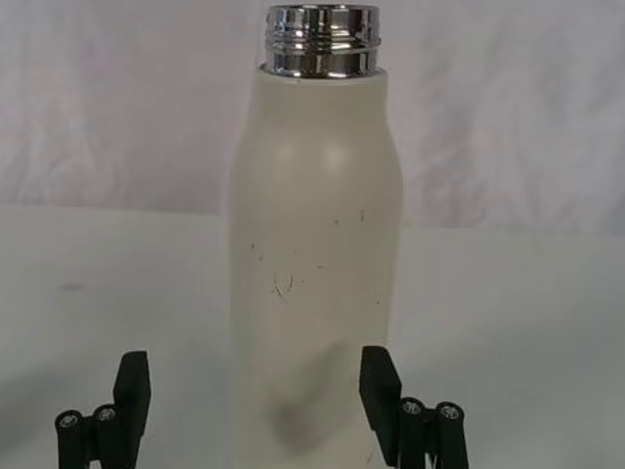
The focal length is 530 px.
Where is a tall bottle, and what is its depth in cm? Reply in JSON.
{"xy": [315, 181], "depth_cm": 17.1}
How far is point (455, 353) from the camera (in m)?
0.352
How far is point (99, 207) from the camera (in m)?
0.642
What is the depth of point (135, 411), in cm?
15.1
